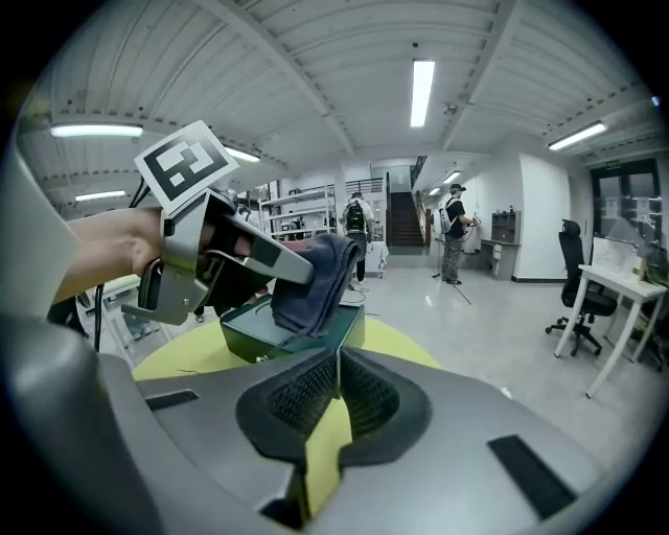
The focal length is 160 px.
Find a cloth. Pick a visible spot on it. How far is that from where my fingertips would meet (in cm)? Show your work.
Where the fingertips would meet: pixel (329, 345), depth ~ 10.7 cm
Cloth: pixel (303, 309), depth ~ 16.9 cm
Ahead = object depth - fingertip depth = 16.9 - 10.7 = 6.2 cm
Right of the fingertips ~ -3.2 cm
Down from the fingertips ~ -1.0 cm
Straight-line distance = sqrt(ahead**2 + right**2 + down**2) = sqrt(6.2**2 + (-3.2)**2 + (-1.0)**2) = 7.0 cm
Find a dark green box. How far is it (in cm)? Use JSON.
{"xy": [252, 334], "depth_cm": 22.8}
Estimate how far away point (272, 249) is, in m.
0.141
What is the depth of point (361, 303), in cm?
204.8
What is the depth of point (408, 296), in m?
2.152
